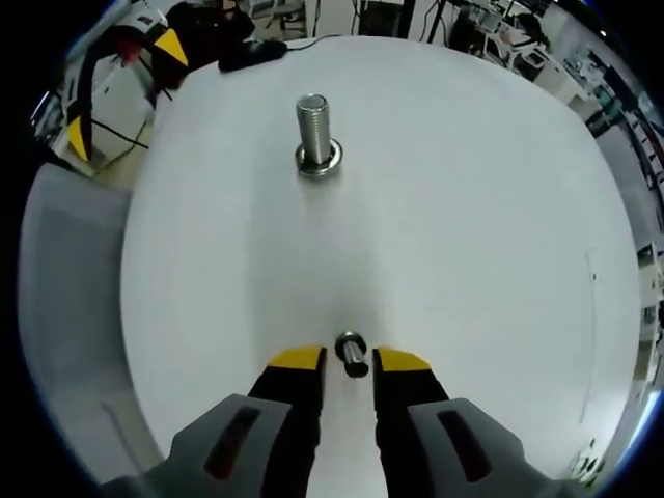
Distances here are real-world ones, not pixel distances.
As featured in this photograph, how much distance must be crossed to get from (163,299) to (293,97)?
0.243 meters

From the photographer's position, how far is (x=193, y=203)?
164 millimetres

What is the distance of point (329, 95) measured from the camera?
196 millimetres

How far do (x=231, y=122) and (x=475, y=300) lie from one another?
290mm

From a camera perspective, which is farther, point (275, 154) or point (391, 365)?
point (275, 154)

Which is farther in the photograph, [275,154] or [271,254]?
[275,154]

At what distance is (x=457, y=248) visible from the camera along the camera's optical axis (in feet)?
0.512

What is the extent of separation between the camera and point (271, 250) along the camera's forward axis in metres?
0.154

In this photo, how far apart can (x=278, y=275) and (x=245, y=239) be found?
39 mm

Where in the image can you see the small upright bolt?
(353, 356)

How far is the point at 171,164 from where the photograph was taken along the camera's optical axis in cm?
17.7

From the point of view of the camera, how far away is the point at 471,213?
16.4 centimetres

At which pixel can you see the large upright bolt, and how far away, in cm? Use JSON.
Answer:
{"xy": [313, 134], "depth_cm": 12.4}

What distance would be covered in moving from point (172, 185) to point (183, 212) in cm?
4.3

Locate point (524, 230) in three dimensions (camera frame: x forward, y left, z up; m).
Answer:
(0.162, -0.185, 0.023)

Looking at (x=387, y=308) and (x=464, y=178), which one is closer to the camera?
(x=387, y=308)

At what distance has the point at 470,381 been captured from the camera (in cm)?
13.1

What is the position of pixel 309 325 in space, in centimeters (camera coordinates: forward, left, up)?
(14.2, 2.0, -4.8)

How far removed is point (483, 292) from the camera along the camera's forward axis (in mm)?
148
